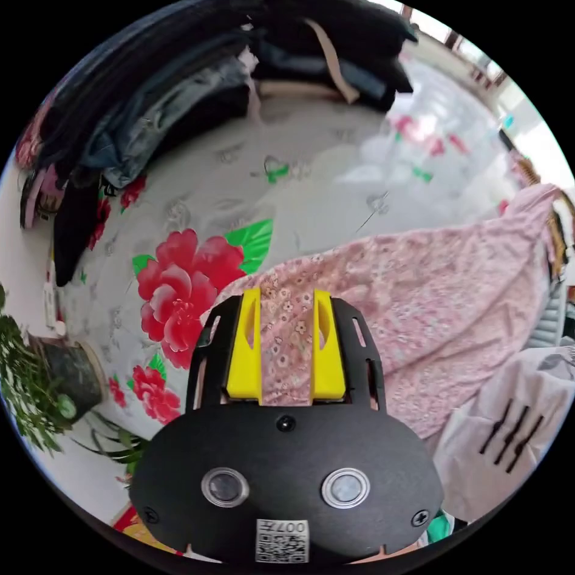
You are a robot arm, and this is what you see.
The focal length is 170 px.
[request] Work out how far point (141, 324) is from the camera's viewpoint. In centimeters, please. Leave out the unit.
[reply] 23.4
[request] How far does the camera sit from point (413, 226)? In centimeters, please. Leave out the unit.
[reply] 20.7
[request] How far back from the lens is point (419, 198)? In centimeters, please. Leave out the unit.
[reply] 20.8
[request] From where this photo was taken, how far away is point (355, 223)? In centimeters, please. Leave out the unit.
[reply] 21.4
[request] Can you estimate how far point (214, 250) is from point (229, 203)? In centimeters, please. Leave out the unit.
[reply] 7.3
